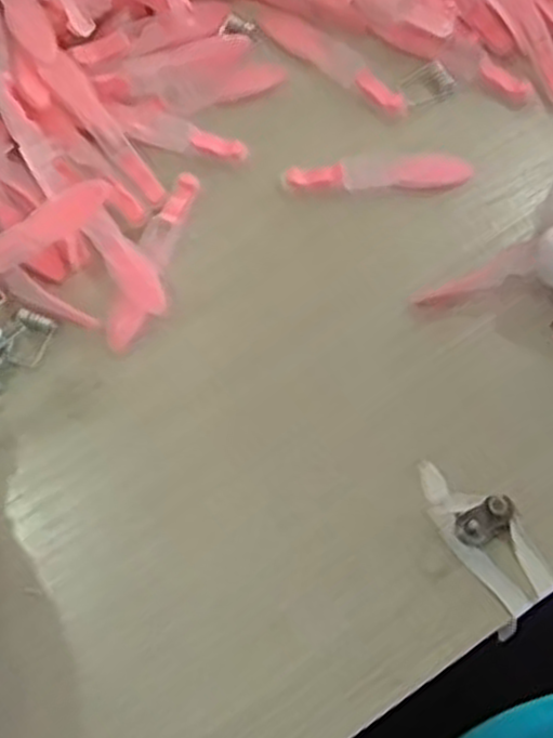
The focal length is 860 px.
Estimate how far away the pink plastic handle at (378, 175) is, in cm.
35.1
